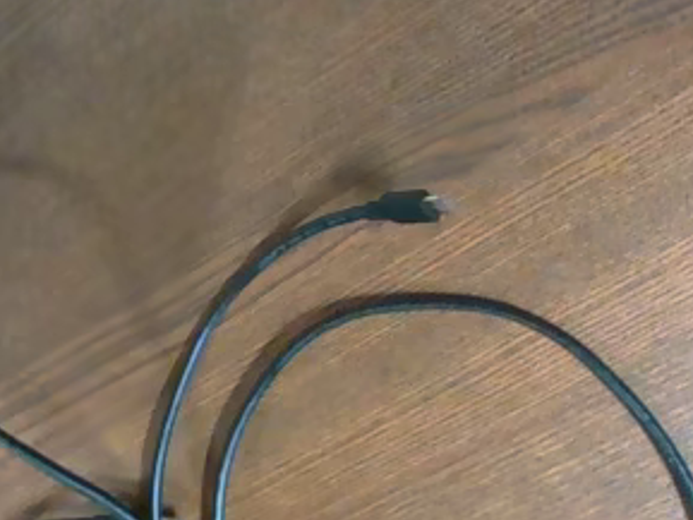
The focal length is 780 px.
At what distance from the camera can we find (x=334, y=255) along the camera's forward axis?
1.115 feet

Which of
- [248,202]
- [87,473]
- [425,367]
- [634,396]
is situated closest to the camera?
[634,396]

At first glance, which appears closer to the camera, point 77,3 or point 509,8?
point 509,8

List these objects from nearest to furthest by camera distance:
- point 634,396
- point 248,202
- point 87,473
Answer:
point 634,396 → point 248,202 → point 87,473

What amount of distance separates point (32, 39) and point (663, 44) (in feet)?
0.963

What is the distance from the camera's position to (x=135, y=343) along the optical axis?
36.7 cm

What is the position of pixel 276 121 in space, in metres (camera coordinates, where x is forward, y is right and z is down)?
(0.347, -0.031, -0.062)

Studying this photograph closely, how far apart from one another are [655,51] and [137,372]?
0.871 feet

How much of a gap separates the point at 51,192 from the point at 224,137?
9.5 cm

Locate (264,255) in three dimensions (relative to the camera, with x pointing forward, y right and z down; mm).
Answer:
(346, -36, -2)

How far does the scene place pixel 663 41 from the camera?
0.302 meters

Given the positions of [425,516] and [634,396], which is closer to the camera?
[634,396]

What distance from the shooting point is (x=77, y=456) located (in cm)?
37.6

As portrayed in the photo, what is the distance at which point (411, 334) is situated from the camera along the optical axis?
331mm

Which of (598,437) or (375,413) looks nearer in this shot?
(598,437)

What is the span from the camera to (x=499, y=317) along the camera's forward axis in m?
0.321

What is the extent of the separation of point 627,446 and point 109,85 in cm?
28.1

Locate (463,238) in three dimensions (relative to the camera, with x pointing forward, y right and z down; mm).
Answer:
(324, 49, -9)

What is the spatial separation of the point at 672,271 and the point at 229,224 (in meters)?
0.189

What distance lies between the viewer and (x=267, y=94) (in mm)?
348

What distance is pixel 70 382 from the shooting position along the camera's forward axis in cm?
37.7

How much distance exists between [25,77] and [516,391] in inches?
10.96

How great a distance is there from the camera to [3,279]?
1.270 ft
